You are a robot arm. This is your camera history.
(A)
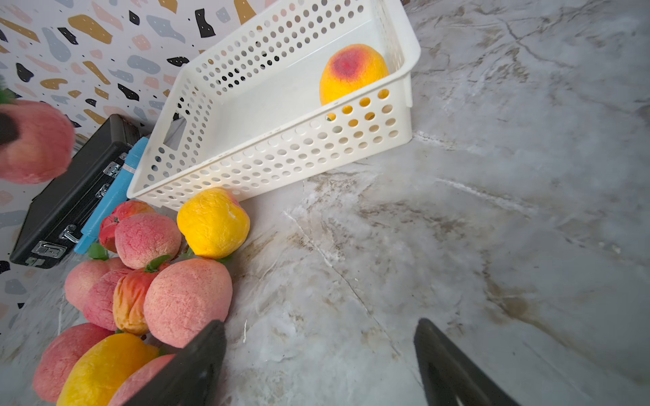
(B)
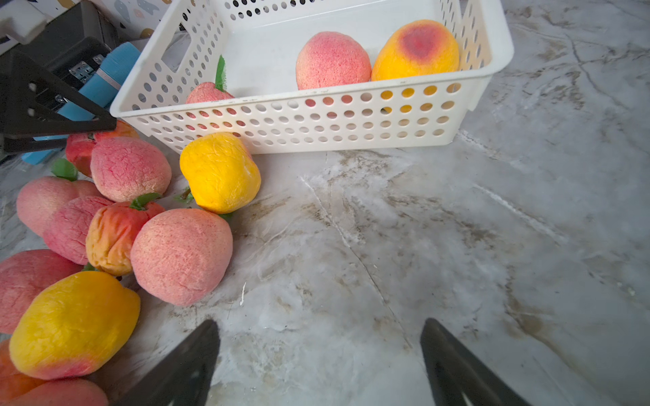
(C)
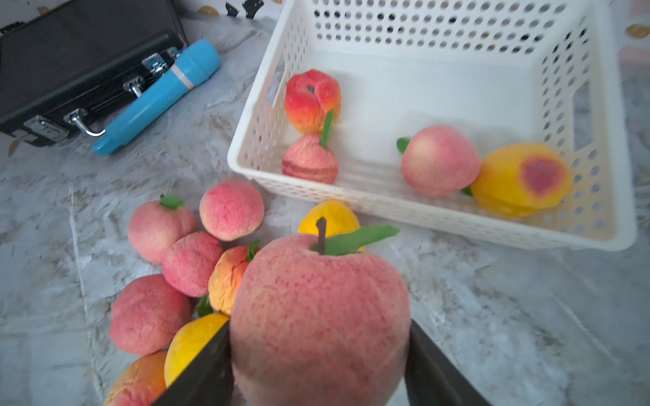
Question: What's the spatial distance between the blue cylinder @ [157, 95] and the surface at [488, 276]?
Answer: roughly 490 millimetres

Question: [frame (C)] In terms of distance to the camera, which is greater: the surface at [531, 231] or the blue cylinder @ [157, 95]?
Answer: the blue cylinder @ [157, 95]

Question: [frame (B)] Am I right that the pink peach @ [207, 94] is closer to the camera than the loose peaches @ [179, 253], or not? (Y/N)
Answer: N

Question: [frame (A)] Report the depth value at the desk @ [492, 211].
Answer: roughly 170 millimetres

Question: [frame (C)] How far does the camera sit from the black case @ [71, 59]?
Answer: roughly 344 millimetres

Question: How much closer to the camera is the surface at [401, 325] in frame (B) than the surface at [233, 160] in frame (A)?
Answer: 50 millimetres

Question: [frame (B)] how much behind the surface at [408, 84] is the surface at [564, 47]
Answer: roughly 75 millimetres

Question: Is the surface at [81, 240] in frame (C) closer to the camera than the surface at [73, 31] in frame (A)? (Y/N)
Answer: Y

